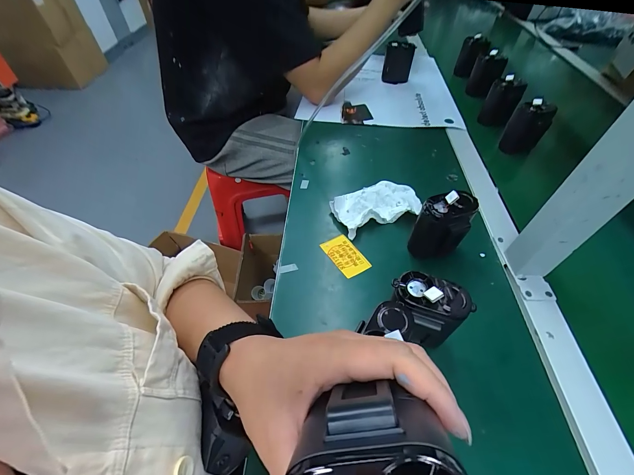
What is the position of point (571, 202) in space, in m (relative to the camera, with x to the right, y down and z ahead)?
(0.255, -0.035, 0.291)

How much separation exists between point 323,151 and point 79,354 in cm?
46.5

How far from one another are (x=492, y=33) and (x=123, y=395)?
4.981ft

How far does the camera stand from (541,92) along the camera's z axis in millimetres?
1082

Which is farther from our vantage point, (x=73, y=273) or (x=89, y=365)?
(x=73, y=273)

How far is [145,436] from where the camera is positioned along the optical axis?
166 mm

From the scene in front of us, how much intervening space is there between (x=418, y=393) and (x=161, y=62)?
89.0cm

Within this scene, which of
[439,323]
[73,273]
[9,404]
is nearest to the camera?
[9,404]

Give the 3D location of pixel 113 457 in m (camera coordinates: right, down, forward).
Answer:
(-0.106, 0.114, 0.152)

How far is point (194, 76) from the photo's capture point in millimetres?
687

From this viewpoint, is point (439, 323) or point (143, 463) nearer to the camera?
point (143, 463)

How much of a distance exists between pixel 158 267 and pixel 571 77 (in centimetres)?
138.1

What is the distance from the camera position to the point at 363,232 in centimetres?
41.9

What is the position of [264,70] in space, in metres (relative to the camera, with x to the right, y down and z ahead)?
(-0.109, -0.346, 0.606)

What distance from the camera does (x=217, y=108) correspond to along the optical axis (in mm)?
713

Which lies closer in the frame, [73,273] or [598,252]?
[73,273]

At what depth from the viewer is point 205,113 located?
739mm

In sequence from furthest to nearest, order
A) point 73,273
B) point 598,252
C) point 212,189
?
point 212,189
point 598,252
point 73,273

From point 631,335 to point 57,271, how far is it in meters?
0.565

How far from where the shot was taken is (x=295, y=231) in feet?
1.417

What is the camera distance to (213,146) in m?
0.776

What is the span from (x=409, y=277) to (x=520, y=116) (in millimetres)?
452

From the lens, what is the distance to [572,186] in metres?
0.290
